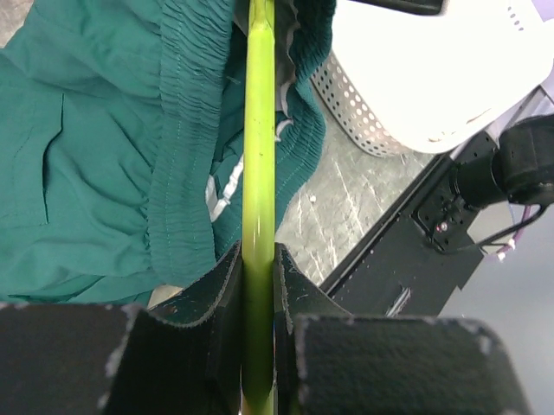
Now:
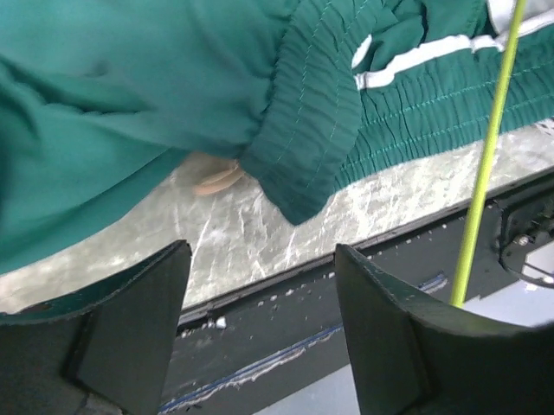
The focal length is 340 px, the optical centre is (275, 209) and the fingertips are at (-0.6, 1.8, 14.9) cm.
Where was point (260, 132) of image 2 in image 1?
[151, 258]
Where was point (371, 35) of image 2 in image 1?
[211, 175]
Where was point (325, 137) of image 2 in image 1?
[191, 241]
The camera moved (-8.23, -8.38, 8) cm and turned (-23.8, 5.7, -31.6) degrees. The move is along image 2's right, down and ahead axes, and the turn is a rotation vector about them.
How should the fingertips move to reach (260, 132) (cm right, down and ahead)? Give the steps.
Match in image 1: (151, 258)
Lens distortion: small
Without the rotation = (151, 258) rotated by (23.8, -5.7, 31.6) degrees = (135, 27)
Parallax in x = 135 - 260 = -125 px
Pixels from centre = 135 - 275 = -140 px
Depth = (focal length * move right - pixels from centre * move ahead) / parallax = (340 * (-8.23) - (-140) * 8) / (-125) = (-2798.2 - (-1120)) / (-125) = -1678.2 / (-125) = 13.4 cm
Right of the camera = (x - centre x) * depth / focal length = (260 - 275) * 13.4 / 340 = -0.6 cm
Down from the camera = (y - centre y) * depth / focal length = (132 - 209) * 13.4 / 340 = -3.0 cm
Offset = (right, down, depth) - fingertips = (-0.6, -3.0, 13.4) - (-0.6, 1.8, 14.9) = (0.0, -4.8, -1.5) cm
Between the fingers? no
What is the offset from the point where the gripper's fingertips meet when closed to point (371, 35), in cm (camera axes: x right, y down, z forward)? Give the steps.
Match in image 1: (211, 175)
Lens distortion: small
Without the rotation = (211, 175) rotated by (23.8, -5.7, 31.6) degrees = (239, -25)
Parallax in x = 239 - 371 = -132 px
Pixels from centre = 239 - 275 = -36 px
Depth = (focal length * move right - pixels from centre * move ahead) / parallax = (340 * (-8.23) - (-36) * 8) / (-132) = (-2798.2 - (-288)) / (-132) = -2510.2 / (-132) = 19.0 cm
Right of the camera = (x - centre x) * depth / focal length = (371 - 275) * 19.0 / 340 = 5.4 cm
Down from the camera = (y - centre y) * depth / focal length = (35 - 209) * 19.0 / 340 = -9.7 cm
Offset = (right, down, depth) - fingertips = (5.4, -9.7, 19.0) - (-0.6, 1.8, 14.9) = (6.0, -11.5, 4.1) cm
Between the fingers? no
